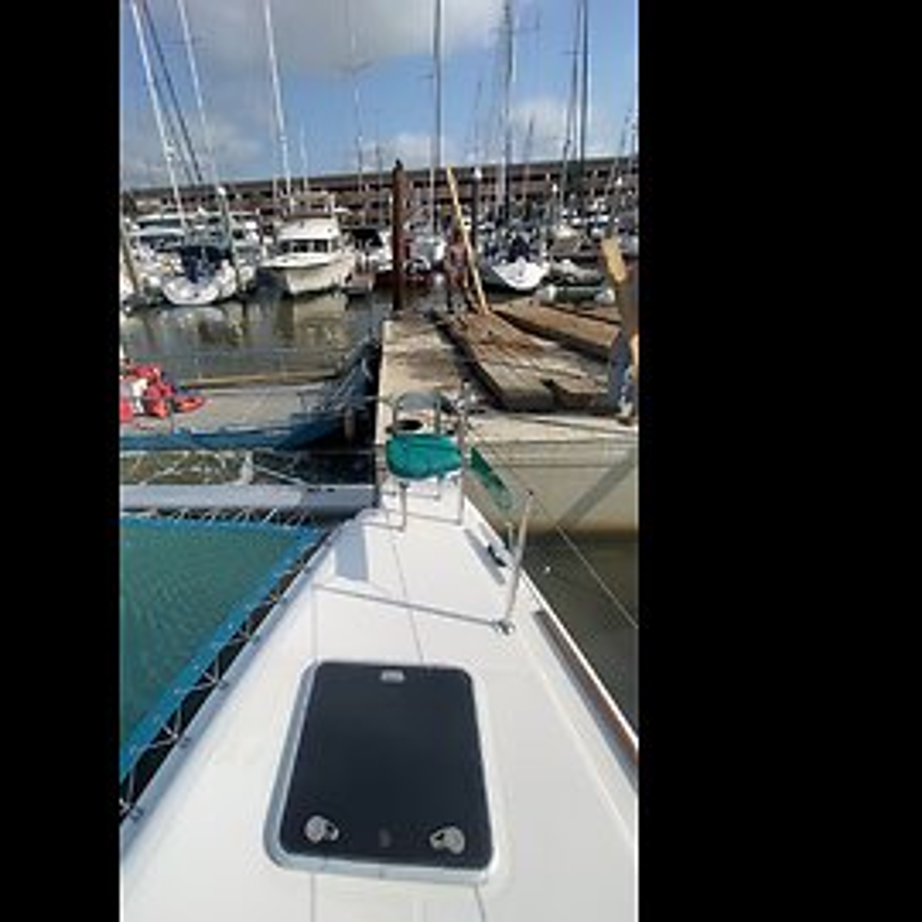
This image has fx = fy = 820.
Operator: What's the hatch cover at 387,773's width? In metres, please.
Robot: 0.450 m
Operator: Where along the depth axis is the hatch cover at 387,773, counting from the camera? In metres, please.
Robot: 1.777 m
